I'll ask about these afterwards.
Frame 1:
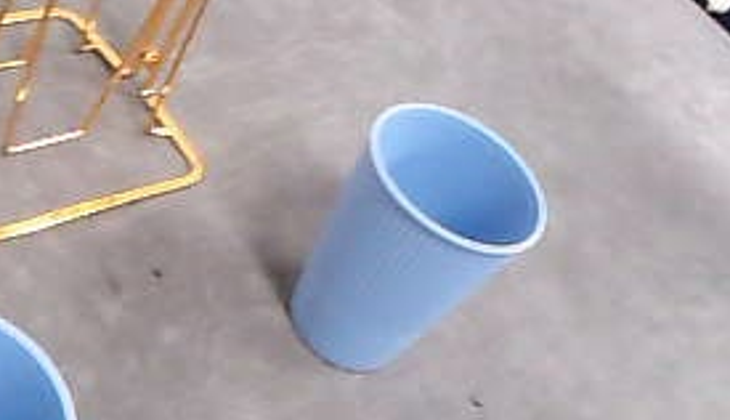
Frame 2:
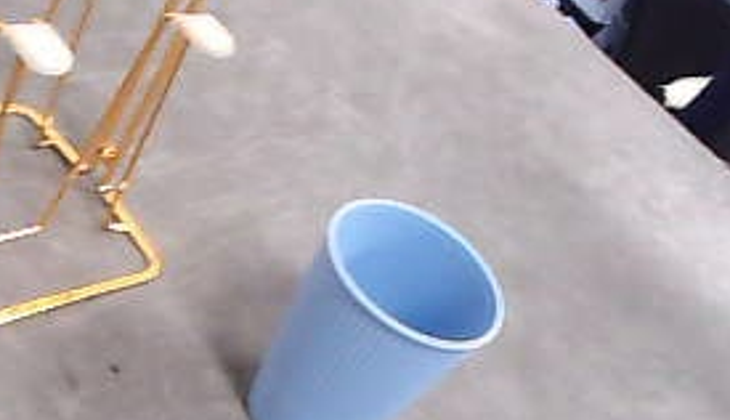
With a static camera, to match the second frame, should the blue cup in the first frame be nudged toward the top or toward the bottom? toward the bottom
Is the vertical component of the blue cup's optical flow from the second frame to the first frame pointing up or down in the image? up
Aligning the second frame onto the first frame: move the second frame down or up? up
